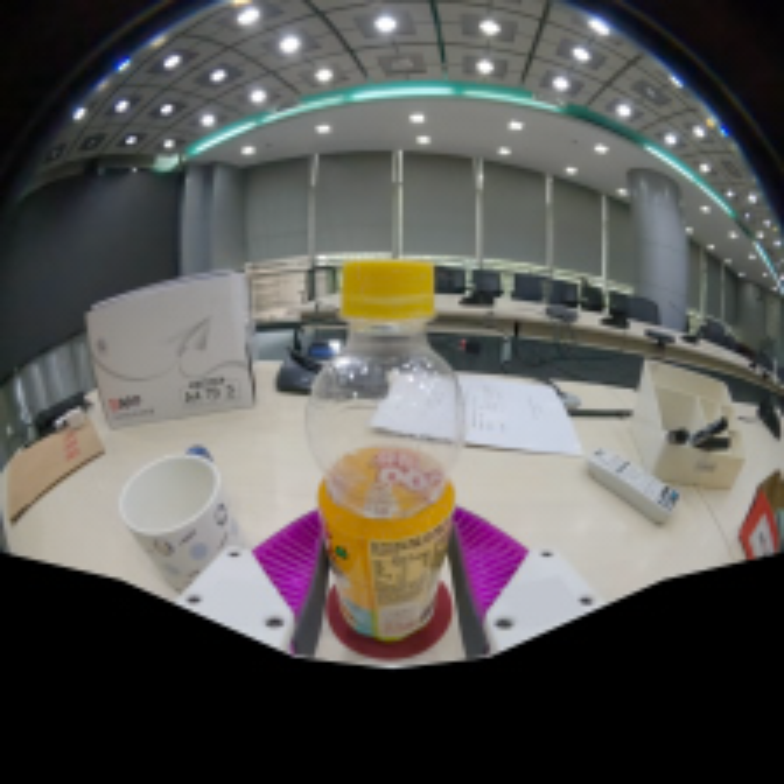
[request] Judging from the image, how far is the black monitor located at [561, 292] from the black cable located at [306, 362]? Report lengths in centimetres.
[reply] 501.4 centimeters.
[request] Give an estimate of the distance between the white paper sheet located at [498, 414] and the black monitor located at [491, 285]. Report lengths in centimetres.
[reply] 466.9 centimeters.
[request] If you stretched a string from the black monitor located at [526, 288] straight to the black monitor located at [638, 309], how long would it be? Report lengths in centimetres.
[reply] 200.6 centimeters.
